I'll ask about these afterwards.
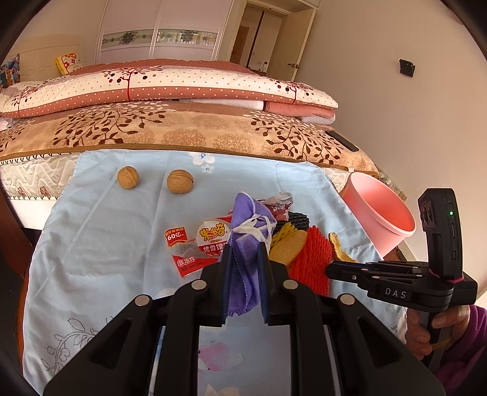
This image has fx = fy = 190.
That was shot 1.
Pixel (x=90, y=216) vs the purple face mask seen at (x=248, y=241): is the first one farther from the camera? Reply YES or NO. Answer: YES
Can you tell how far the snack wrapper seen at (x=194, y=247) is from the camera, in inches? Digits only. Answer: 7.0
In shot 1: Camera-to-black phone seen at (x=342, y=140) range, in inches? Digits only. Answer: 26.4
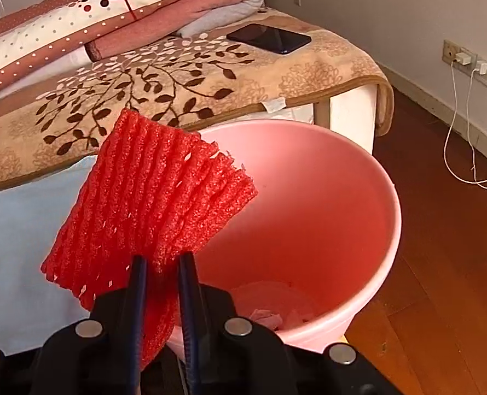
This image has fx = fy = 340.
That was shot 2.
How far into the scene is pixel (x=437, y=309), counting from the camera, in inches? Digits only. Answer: 25.6
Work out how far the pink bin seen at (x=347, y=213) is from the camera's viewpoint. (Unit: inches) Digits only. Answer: 11.1
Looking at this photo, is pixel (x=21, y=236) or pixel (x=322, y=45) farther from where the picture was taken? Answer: pixel (x=322, y=45)
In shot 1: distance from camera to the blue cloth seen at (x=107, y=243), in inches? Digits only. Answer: 6.7
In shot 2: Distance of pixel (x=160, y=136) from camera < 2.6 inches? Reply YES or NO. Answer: NO
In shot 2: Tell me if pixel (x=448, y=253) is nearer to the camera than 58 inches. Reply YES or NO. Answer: YES
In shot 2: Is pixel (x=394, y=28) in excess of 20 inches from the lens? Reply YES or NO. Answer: YES
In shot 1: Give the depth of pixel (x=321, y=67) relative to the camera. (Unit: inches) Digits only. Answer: 68.2
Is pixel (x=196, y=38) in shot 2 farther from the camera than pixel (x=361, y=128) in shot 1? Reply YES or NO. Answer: NO
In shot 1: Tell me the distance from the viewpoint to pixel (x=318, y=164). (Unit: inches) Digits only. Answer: 21.8
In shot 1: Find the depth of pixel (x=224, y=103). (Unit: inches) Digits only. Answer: 23.9
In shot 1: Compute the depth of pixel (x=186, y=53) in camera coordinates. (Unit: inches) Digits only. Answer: 70.1
